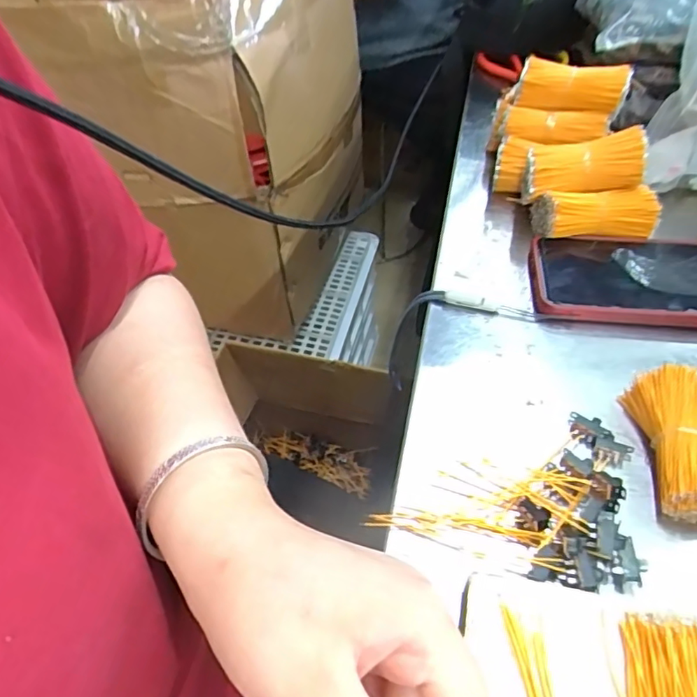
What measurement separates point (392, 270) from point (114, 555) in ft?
4.407

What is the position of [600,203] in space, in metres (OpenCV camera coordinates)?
(0.184, -0.106, 0.399)

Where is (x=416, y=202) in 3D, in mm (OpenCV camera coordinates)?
(196, -418, 1564)

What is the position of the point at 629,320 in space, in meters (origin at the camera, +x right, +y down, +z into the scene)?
(0.184, -0.018, 0.357)

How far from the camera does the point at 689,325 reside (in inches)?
13.88

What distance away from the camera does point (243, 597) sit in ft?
0.613

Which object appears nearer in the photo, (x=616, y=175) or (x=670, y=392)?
(x=670, y=392)

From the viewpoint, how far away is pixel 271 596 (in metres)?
0.186

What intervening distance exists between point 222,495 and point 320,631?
0.068m

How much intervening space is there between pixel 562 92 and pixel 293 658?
0.458 meters

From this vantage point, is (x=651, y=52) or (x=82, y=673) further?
(x=651, y=52)

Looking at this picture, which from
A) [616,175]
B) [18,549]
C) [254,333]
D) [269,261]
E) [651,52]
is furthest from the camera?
[254,333]

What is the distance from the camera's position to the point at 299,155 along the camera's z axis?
70.8 cm

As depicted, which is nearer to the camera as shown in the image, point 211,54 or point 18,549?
point 18,549

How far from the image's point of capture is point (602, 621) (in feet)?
0.763

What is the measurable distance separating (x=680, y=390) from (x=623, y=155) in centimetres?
19.5

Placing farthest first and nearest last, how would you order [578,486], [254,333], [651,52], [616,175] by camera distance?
[254,333], [651,52], [616,175], [578,486]

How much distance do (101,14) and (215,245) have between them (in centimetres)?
31.4

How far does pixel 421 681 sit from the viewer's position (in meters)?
0.188

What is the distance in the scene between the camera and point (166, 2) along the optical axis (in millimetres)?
561

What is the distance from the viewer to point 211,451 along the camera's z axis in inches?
9.47

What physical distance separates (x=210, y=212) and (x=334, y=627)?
2.177 ft

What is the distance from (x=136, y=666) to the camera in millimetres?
204
